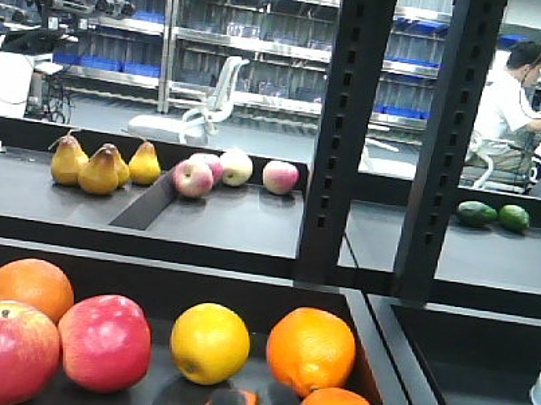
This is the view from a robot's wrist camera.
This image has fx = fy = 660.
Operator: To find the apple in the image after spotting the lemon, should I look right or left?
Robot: left
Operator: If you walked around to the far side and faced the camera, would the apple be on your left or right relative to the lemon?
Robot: right
